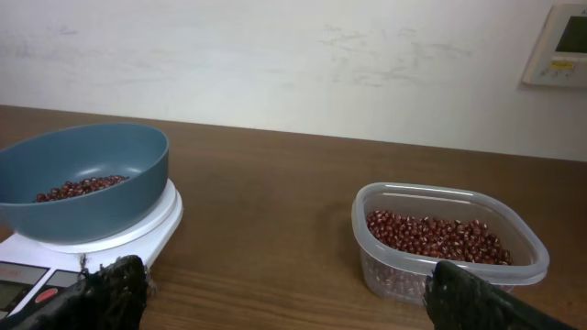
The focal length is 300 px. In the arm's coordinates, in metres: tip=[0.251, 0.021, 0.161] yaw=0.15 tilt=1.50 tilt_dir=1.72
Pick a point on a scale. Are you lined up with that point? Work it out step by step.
Scale: pixel (39, 265)
Going straight down, the gripper lands: below the image
Error right in the image ≈ -0.229 m
Error up in the image ≈ 0.130 m
Image right, in the arm's axes = (cos(yaw), sin(yaw)) = (cos(0.15), sin(0.15)) = (0.989, 0.149)
Image up, in the arm's axes = (-sin(yaw), cos(yaw)) = (-0.149, 0.989)
Move = error right * image right + error up * image up = -0.229 * (0.989, 0.149) + 0.130 * (-0.149, 0.989) = (-0.246, 0.094) m
Goal = tip + move = (0.251, 0.021) + (-0.246, 0.094) = (0.005, 0.115) m
Length of the move = sqrt((-0.246)^2 + 0.094^2) = 0.263 m
Lined up (within 0.02 m)? 0.263 >= 0.02, so no
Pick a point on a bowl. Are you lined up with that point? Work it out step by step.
Bowl: pixel (76, 154)
Going straight down, the gripper lands: below the image
Error right in the image ≈ -0.257 m
Error up in the image ≈ 0.251 m
Image right, in the arm's axes = (cos(yaw), sin(yaw)) = (cos(0.15), sin(0.15)) = (0.989, 0.149)
Image up, in the arm's axes = (-sin(yaw), cos(yaw)) = (-0.149, 0.989)
Move = error right * image right + error up * image up = -0.257 * (0.989, 0.149) + 0.251 * (-0.149, 0.989) = (-0.292, 0.210) m
Goal = tip + move = (0.251, 0.021) + (-0.292, 0.210) = (-0.041, 0.231) m
Length of the move = sqrt((-0.292)^2 + 0.210^2) = 0.360 m
Lined up (within 0.02 m)? 0.360 >= 0.02, so no
